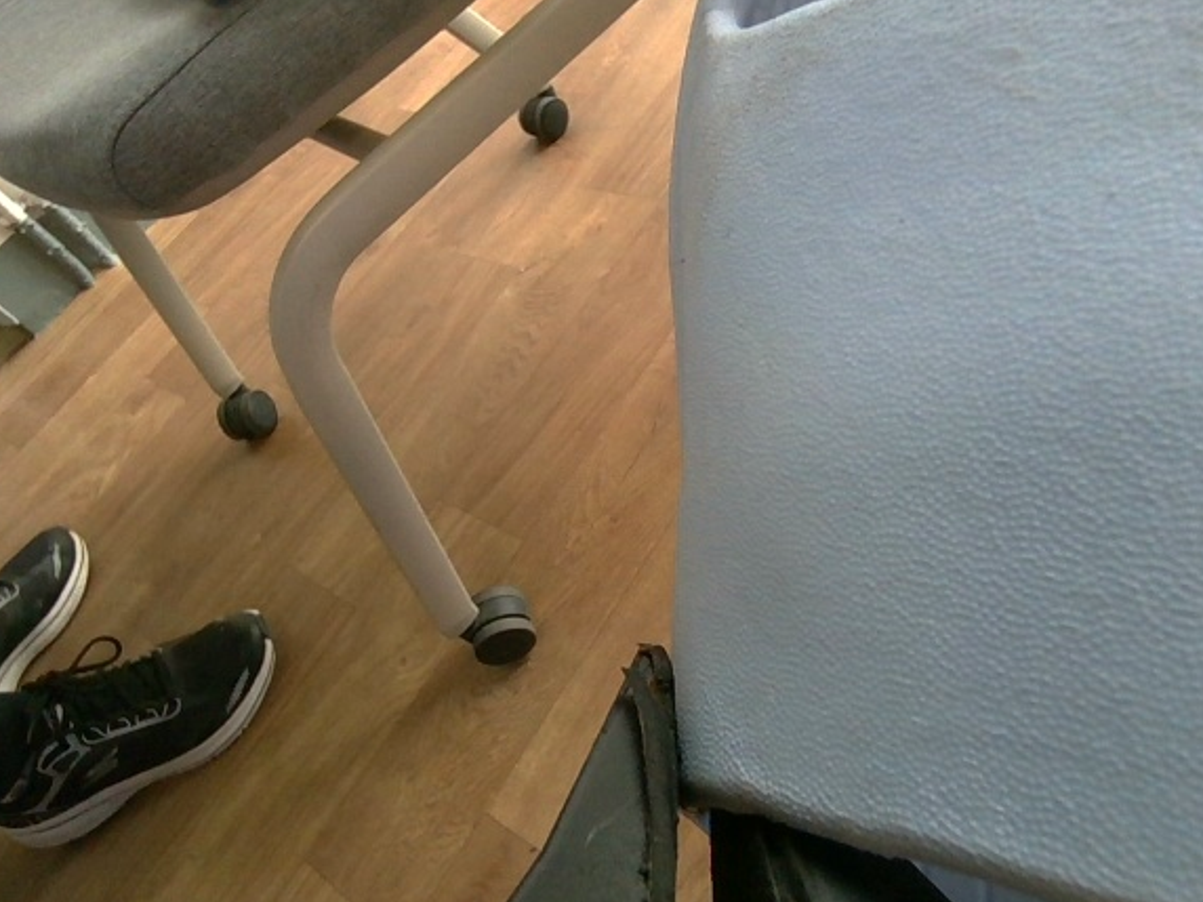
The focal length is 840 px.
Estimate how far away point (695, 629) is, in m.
0.08
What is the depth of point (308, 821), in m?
0.69
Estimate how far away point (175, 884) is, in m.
0.70
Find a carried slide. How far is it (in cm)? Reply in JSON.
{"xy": [987, 400], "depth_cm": 6.0}
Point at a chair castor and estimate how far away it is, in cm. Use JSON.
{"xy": [499, 629], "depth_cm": 64.9}
